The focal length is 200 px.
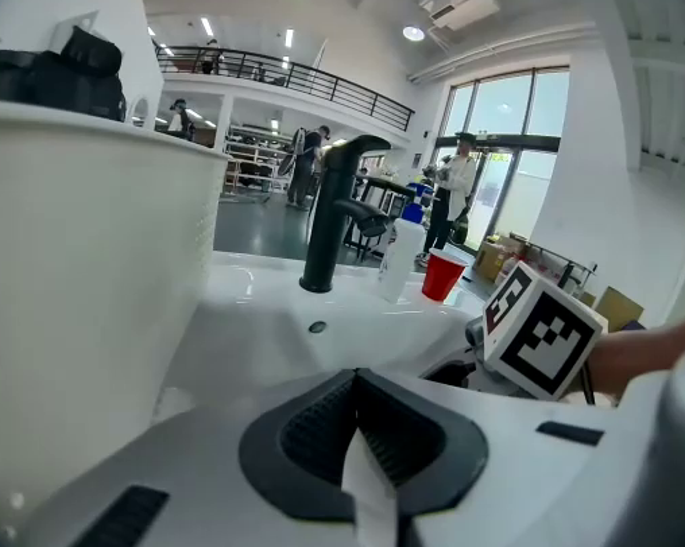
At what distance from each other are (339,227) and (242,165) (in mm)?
5939

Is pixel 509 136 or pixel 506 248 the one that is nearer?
pixel 506 248

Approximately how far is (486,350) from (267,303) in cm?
20.9

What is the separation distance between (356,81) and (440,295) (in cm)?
656.6

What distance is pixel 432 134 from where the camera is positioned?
4391 mm

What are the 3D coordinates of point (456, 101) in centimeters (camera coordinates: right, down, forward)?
(293.8, -448.2, 385.9)

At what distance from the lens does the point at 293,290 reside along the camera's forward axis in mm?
259

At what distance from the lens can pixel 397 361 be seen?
1.008 ft

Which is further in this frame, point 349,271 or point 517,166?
point 517,166

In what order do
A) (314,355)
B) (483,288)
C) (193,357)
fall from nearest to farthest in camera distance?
(193,357), (314,355), (483,288)

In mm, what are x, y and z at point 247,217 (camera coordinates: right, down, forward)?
(-1189, -692, 2366)

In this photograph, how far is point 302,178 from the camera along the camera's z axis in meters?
3.381

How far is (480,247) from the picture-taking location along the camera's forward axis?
276.7 centimetres

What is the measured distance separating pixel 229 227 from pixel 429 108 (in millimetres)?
5913

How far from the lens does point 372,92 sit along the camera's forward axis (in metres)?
4.446

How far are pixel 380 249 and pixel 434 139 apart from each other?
4465mm

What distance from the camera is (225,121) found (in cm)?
399.3

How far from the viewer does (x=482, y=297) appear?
73.78 inches

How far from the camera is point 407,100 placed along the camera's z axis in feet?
15.540

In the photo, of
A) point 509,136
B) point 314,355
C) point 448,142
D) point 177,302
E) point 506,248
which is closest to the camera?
point 177,302

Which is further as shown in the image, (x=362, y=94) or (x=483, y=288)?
(x=362, y=94)

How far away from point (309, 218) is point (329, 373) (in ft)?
9.513

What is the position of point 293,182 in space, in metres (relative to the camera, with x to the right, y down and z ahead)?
(-0.904, -1.653, 3.462)
